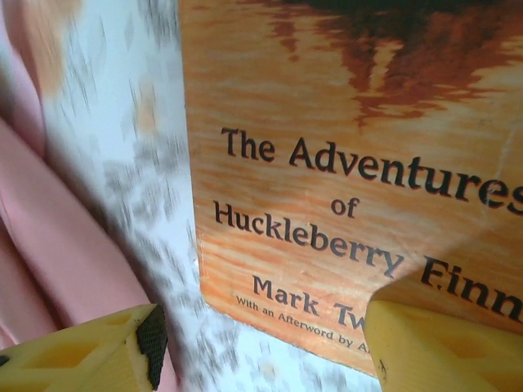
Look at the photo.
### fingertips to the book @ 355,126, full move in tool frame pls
20 millimeters right, 55 millimeters up, 3 millimeters forward

